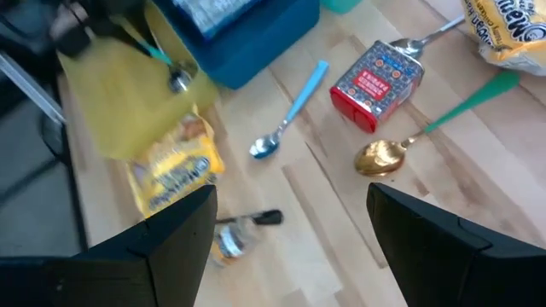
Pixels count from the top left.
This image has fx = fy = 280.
If someone behind the camera can't find the blue spoon at (266,144), should I say check to the left or right of the gold spoon at (380,158)? -> left
If you stood behind the lens, would the gold spoon at (380,158) be on your right compared to the blue spoon at (266,144)? -> yes
